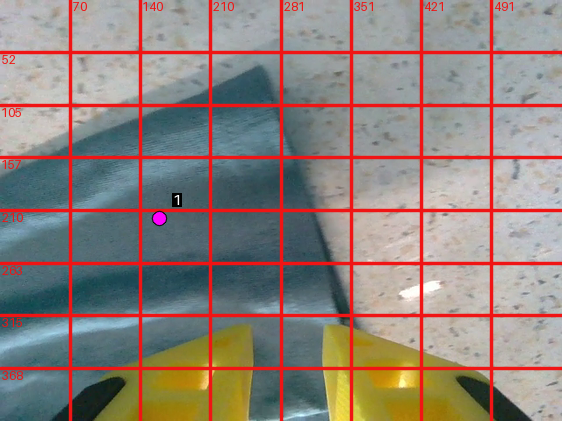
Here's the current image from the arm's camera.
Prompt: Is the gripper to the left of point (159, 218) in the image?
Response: No

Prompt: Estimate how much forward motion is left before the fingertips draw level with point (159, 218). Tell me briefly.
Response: 5.3 cm in the pointing direction.

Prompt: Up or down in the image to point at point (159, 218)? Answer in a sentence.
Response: It's up.

